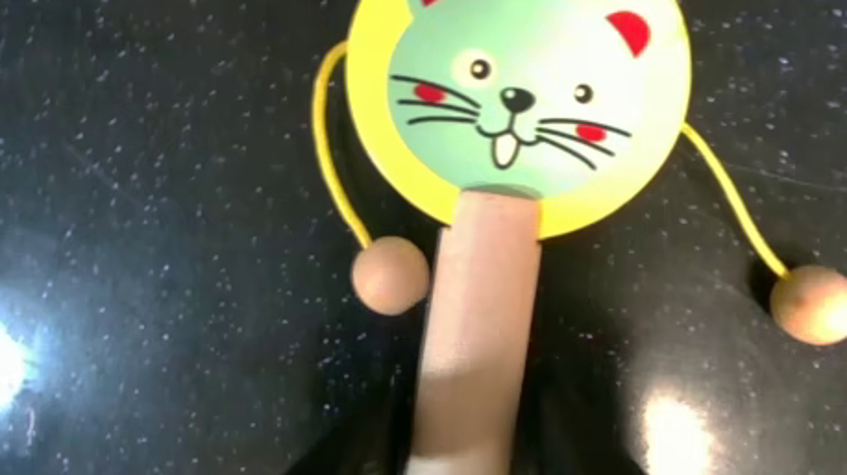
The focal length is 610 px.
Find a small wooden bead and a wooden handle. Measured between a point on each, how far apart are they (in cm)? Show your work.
Small wooden bead: at (816, 305), depth: about 8.8 cm
Wooden handle: at (489, 254), depth: about 8.1 cm
Difference across the image: about 4.9 cm
Depth difference = 8.8 - 8.1 = 0.7 cm
Straight-line distance = sqrt(difference across the image^2 + depth difference^2) = sqrt(4.9^2 + 0.7^2) = 4.9 cm
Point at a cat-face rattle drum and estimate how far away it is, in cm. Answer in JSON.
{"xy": [516, 45], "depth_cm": 8.1}
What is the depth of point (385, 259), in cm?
9.0
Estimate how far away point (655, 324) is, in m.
0.098
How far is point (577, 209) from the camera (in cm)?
8.4
